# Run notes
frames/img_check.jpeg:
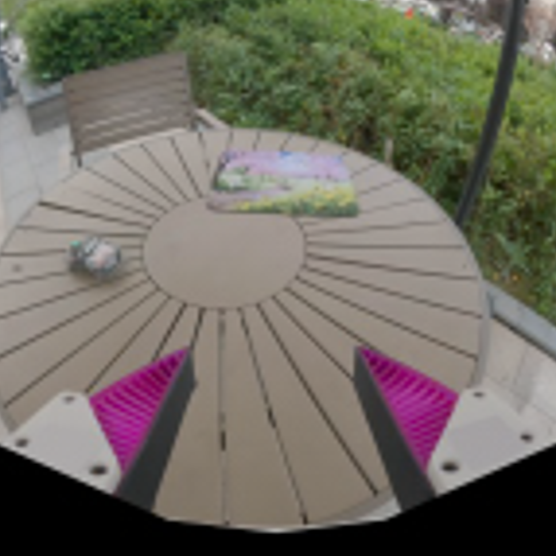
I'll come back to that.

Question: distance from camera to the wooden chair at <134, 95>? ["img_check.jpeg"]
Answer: 40.7 inches.

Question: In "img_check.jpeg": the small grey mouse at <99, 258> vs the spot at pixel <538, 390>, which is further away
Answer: The spot at pixel <538, 390>.

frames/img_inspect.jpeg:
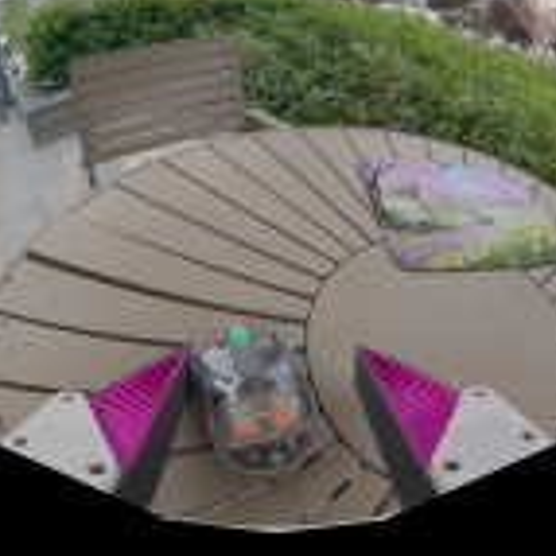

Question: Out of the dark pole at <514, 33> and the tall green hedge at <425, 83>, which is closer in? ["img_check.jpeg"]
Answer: The dark pole.

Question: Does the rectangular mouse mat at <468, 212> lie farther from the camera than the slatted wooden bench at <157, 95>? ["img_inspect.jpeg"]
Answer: No.

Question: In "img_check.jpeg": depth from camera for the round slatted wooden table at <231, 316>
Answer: 16.9 inches.

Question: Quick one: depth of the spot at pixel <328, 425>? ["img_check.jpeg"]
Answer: 13.4 inches.

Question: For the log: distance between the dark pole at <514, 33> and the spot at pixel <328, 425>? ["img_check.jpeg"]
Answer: 39.7 inches.

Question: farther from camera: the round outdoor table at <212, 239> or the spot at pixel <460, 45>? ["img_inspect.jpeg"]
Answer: The spot at pixel <460, 45>.

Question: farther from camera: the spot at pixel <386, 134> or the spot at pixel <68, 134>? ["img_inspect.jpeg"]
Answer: The spot at pixel <68, 134>.

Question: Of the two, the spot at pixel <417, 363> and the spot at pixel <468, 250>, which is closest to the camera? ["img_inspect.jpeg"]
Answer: The spot at pixel <417, 363>.

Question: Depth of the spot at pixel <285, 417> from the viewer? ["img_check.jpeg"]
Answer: 13.5 inches.

